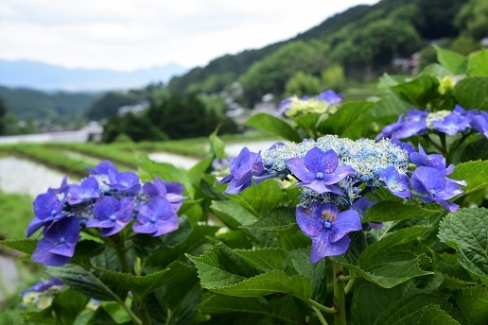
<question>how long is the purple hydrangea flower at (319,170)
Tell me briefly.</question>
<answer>Roughly 49 mm at its longest.</answer>
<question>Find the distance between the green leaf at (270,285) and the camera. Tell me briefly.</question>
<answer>Looks like 582 mm.</answer>
